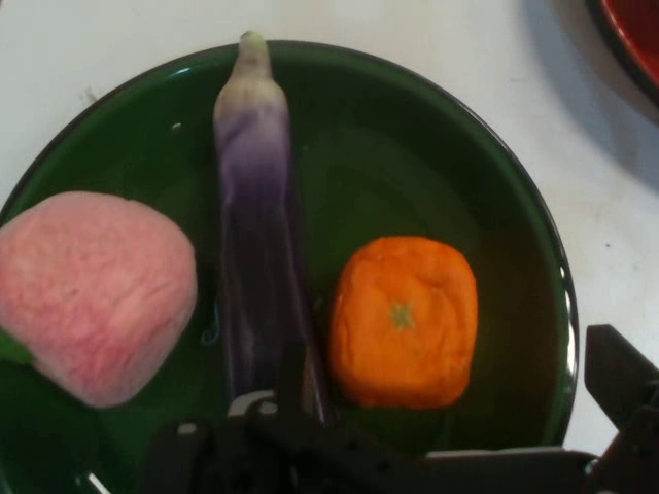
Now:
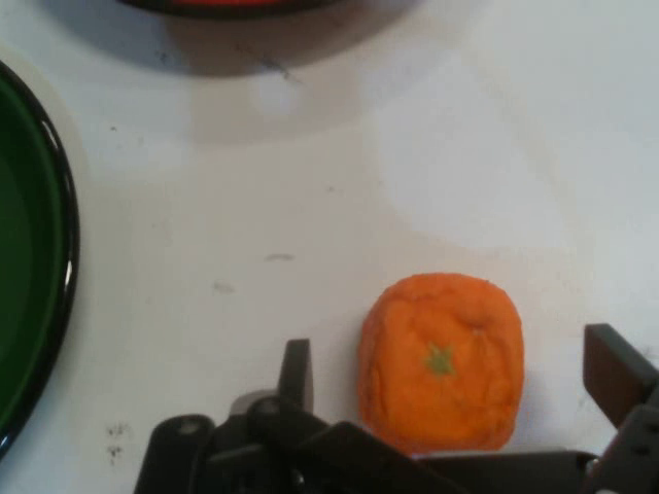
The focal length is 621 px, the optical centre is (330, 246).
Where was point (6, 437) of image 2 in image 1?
out of view
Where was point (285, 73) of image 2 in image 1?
out of view
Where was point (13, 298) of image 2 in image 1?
[482, 399]
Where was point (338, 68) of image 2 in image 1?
out of view
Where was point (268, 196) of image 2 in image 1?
out of view
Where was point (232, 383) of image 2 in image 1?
out of view
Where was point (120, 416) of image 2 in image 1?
out of view
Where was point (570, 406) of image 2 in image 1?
out of view
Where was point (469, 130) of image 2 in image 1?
out of view
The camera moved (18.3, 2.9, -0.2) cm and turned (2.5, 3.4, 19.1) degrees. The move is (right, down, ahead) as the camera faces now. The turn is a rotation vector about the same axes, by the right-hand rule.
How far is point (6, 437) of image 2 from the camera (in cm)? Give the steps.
In image 1: out of view, so can't triangulate
Depth ≈ 21.3 cm
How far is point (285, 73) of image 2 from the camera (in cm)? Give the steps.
In image 1: out of view, so can't triangulate
Depth ≈ 26.6 cm
